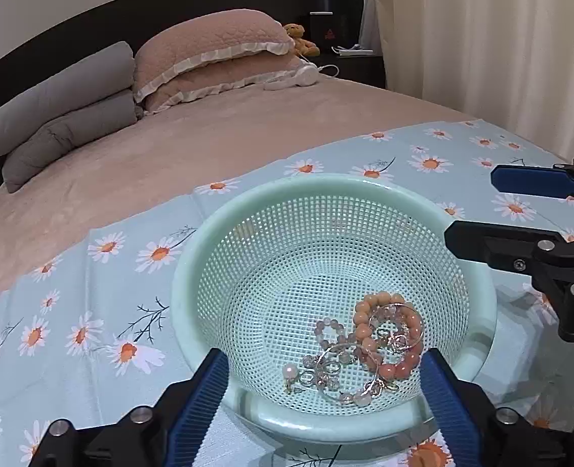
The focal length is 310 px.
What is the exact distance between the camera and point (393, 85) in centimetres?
142.5

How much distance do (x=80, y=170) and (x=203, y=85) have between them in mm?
606

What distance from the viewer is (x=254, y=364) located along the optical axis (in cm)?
21.7

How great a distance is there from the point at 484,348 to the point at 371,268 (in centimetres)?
15.1

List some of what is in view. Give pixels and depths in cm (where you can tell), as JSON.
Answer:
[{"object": "orange bead bracelet", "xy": [387, 335]}, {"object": "thin silver bangle", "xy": [341, 383]}, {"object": "basket", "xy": [202, 266], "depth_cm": 21.2}, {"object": "daisy-print cloth", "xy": [86, 327], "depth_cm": 26.1}]

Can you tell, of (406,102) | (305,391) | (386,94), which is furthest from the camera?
(386,94)

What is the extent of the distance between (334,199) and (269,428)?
196 millimetres

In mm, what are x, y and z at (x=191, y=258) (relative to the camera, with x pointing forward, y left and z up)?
(203, 65, -16)

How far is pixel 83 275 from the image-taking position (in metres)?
0.331

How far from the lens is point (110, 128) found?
963mm

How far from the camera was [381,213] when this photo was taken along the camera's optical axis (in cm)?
26.0

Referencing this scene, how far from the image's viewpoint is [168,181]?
50.5 centimetres

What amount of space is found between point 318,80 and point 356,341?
3.517ft

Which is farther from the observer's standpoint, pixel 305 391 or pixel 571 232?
pixel 571 232

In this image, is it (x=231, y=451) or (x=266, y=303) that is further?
(x=266, y=303)

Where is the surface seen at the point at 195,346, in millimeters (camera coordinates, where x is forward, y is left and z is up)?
(154, 50, -59)

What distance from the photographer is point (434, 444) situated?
15.2 centimetres

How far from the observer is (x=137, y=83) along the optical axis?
0.986m
